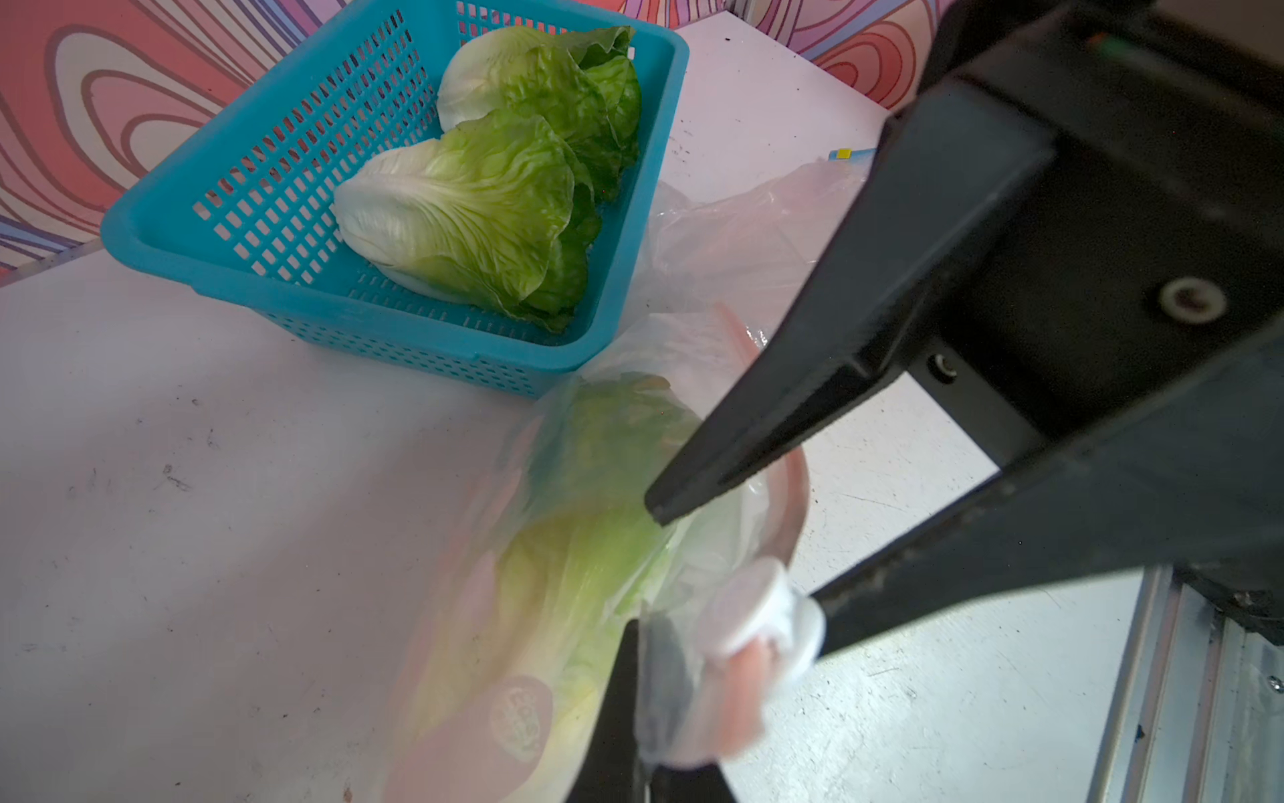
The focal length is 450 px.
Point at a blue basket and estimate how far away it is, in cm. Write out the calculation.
Position in the image: (225, 224)
Endpoints: (221, 113), (644, 225)
Apparent size = sqrt((644 - 221)**2 + (225 - 113)**2) = 438 px
Physical size ~ 26.2 cm
Depth = focal length * physical size / apparent size = 450 * 26.2 / 438 = 26.9 cm
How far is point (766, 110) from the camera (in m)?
0.56
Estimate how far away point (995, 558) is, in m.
0.06
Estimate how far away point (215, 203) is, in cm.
26.5
